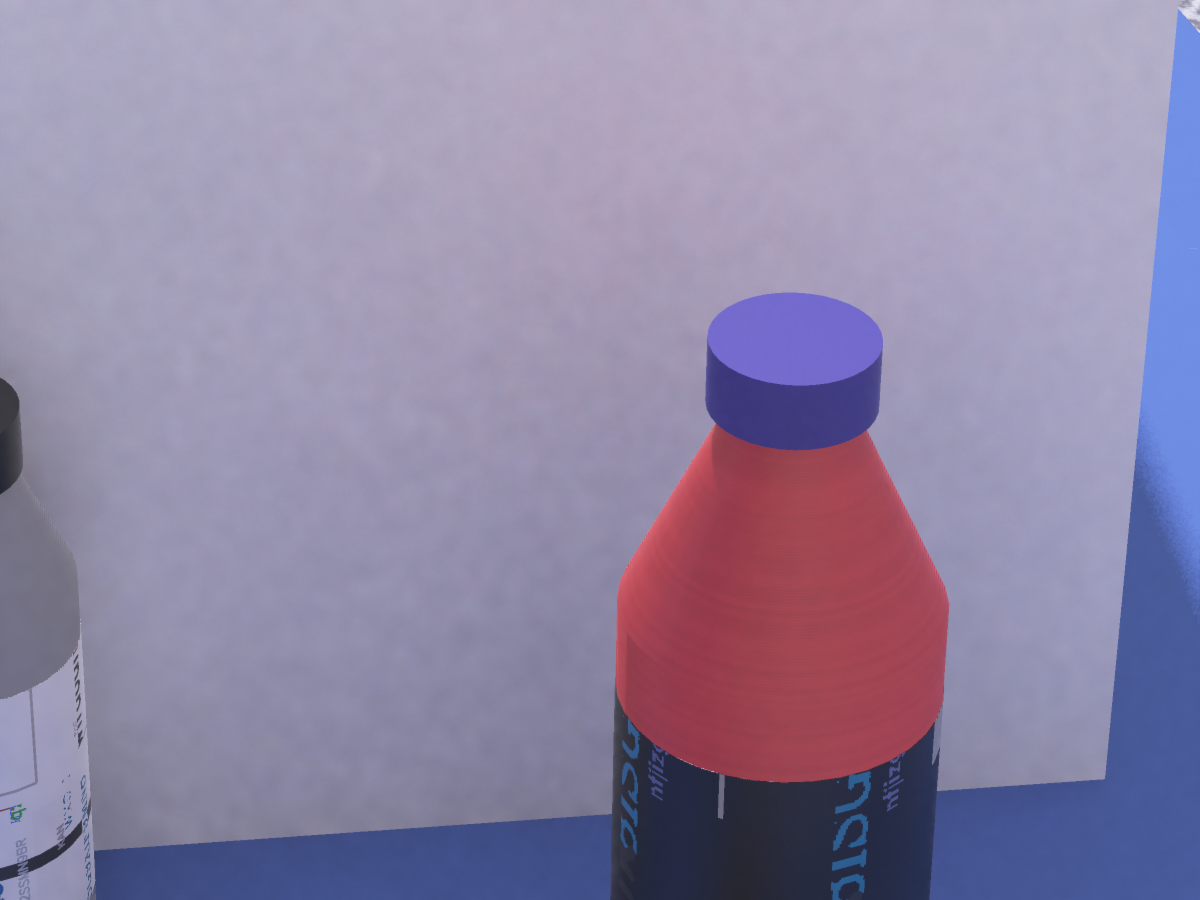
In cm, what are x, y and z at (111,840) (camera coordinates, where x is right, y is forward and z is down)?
(-10.1, 95.3, 8.1)

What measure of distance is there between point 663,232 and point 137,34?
0.111 meters

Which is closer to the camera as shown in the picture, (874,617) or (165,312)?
(874,617)

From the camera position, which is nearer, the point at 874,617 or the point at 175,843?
the point at 874,617

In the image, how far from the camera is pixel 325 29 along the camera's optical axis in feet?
2.807

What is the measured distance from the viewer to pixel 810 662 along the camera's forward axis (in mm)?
789

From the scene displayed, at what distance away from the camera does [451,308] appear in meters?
0.893

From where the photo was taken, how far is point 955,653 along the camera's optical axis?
955mm

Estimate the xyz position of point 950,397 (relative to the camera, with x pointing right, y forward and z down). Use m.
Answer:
(0.070, 0.920, -0.010)

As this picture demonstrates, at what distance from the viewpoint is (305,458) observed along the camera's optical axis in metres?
0.907

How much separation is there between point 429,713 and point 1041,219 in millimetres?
163

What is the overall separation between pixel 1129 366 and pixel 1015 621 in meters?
0.064

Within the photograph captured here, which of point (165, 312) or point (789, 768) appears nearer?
point (789, 768)

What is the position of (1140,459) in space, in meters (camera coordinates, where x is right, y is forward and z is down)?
(0.127, 1.083, 0.002)

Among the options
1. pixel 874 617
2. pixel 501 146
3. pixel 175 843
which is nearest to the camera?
pixel 874 617

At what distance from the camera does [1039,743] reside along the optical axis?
971mm

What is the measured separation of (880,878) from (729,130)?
152 mm

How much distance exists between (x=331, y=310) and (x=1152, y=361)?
0.296 meters

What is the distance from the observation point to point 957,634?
3.126 ft

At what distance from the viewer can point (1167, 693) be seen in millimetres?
1005

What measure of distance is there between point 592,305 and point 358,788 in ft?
0.405

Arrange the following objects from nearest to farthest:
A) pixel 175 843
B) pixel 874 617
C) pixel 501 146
pixel 874 617
pixel 501 146
pixel 175 843

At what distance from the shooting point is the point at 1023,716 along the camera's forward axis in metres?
0.967
